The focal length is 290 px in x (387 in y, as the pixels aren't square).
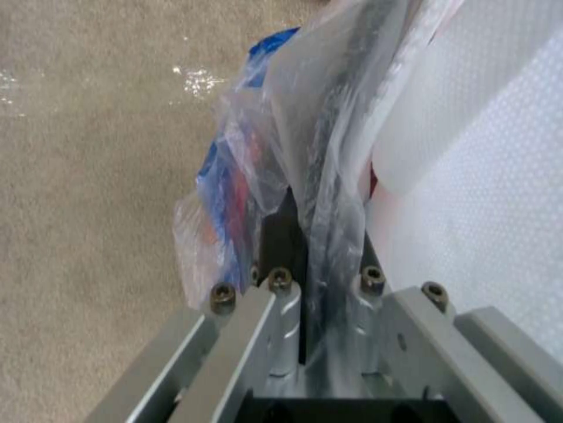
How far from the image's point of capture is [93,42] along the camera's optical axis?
14.83 inches

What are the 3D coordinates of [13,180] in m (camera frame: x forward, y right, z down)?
(0.339, -0.318, -0.028)

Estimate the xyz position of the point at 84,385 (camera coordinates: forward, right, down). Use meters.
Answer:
(0.367, -0.253, 0.168)

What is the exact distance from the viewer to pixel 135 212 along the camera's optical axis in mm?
394

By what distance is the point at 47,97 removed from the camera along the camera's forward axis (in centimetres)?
35.5

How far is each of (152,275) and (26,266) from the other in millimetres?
141

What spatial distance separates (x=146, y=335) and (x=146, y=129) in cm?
21.6

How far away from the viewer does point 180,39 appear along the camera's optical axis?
1.380 ft

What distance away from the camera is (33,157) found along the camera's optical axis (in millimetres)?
348

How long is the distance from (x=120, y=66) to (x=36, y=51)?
9.1 centimetres

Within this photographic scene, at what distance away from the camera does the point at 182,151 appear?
16.56 inches

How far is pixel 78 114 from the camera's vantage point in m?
0.369

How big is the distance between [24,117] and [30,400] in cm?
25.6

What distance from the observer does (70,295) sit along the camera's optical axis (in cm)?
36.1

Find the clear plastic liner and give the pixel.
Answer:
(310, 147)
